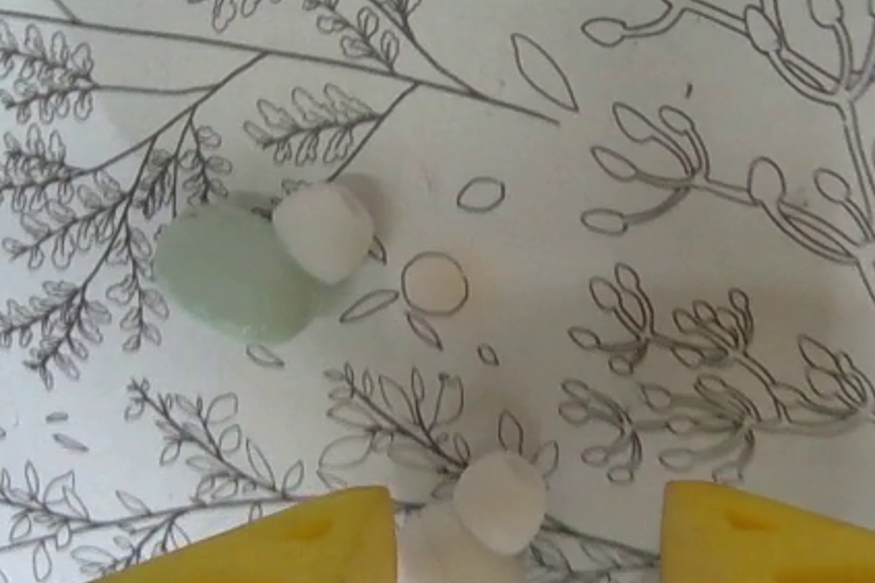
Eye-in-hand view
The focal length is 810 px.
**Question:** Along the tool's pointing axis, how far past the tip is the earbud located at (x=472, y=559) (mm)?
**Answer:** 7 mm

